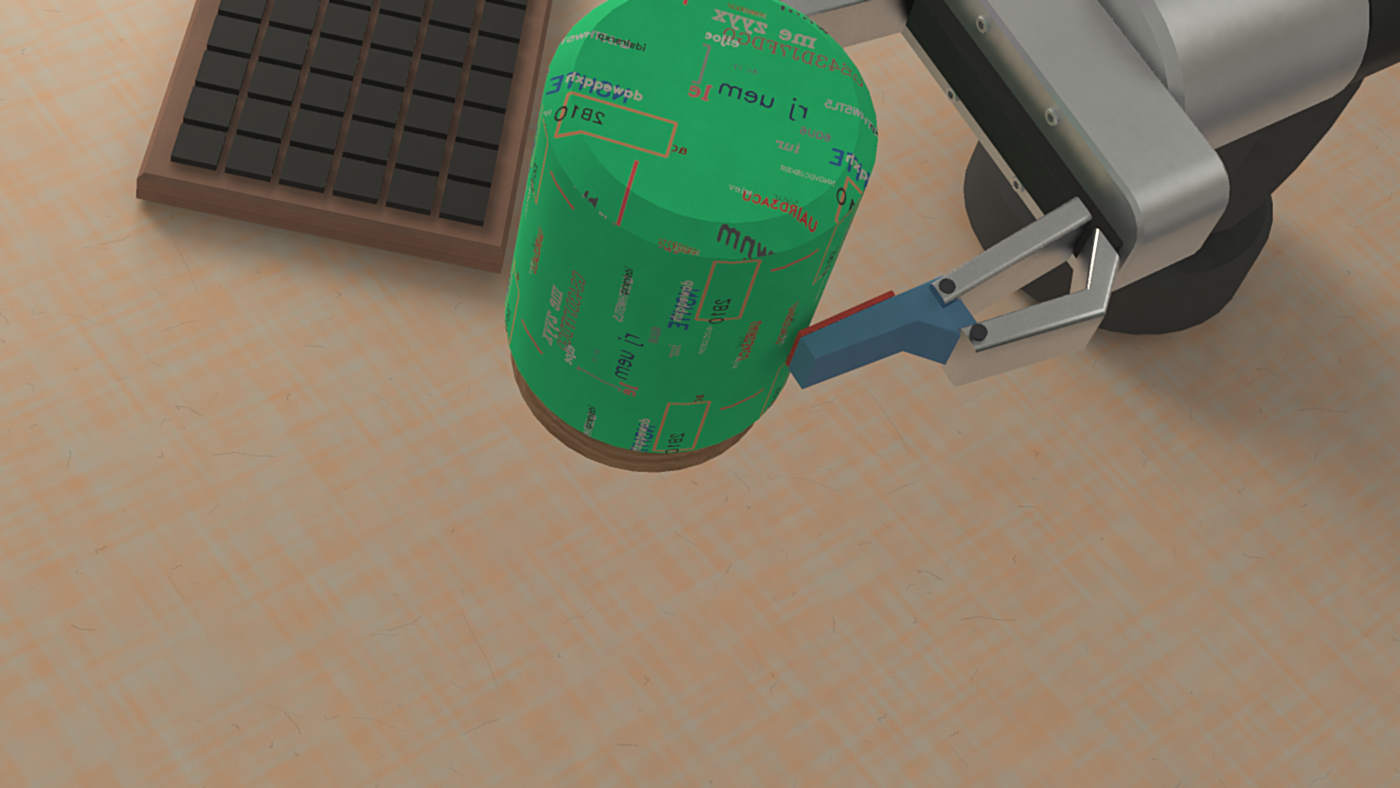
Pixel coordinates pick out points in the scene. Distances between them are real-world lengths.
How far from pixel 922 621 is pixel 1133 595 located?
8.0 cm

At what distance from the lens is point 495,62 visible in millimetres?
861

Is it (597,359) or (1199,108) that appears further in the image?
(1199,108)

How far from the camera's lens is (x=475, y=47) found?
34.02 inches

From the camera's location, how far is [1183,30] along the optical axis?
2.040 feet

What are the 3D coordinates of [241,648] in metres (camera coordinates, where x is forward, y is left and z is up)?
(0.709, 0.142, -0.079)

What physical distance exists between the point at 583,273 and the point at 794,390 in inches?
10.66

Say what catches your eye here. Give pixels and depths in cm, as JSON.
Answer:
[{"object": "jar", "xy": [681, 222], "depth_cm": 52.9}]

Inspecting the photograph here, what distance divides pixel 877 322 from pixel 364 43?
0.338m

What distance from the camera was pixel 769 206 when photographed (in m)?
0.533

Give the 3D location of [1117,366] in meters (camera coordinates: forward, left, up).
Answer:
(0.859, -0.156, 0.010)

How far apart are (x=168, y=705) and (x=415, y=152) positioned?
0.761ft

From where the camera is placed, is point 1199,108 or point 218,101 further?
point 218,101

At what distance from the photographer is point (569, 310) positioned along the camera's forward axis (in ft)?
1.880

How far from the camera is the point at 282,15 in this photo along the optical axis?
0.853 m

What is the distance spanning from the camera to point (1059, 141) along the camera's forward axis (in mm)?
622

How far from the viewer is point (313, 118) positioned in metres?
0.825

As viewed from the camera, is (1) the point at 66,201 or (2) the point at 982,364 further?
(1) the point at 66,201
